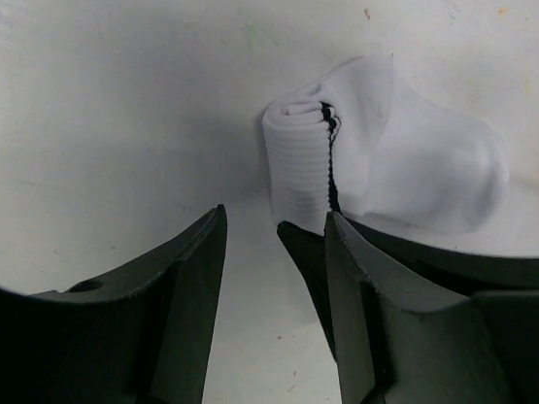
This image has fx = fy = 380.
If your gaze crosses the photo side to side and lands on the white ribbed fabric sock at pixel (422, 165) earlier than the black strip at pixel (332, 119), which edge is it heading toward, right or left?

left

Suppose the robot picks up the black strip at pixel (332, 119), then the white ribbed fabric sock at pixel (422, 165). Which way does its hand move between the picks, right or left?

right

